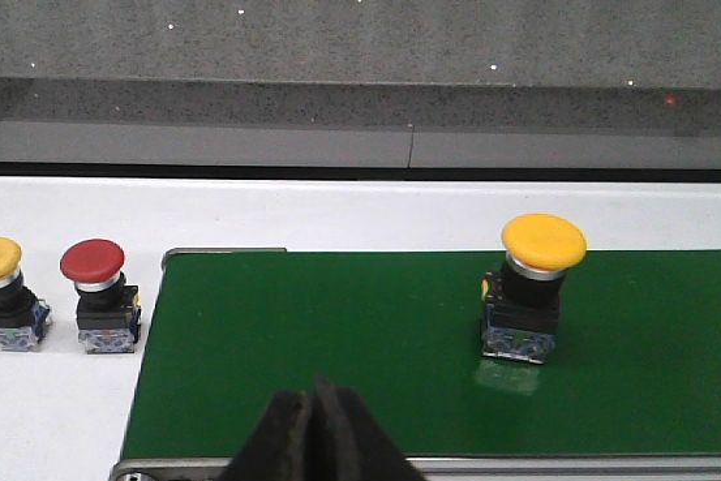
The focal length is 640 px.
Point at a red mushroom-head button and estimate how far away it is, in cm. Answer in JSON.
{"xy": [94, 260], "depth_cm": 39.7}
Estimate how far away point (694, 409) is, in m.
0.319
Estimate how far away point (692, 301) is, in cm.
37.6
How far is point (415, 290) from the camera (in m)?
0.384
